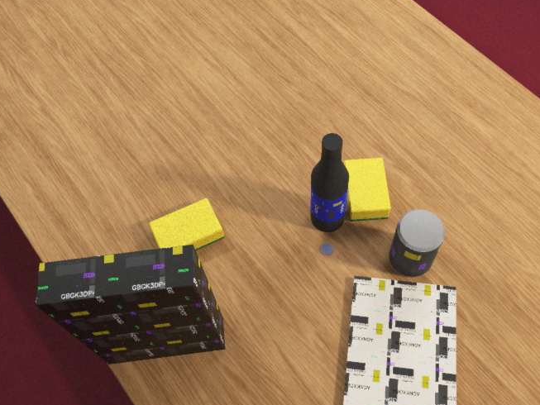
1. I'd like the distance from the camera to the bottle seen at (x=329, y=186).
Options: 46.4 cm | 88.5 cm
88.5 cm
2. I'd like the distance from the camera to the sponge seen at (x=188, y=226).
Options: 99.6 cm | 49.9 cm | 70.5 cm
99.6 cm
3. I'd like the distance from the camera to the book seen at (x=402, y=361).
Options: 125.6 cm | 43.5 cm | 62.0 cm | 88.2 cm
88.2 cm
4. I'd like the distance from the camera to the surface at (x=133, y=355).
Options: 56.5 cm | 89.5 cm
89.5 cm
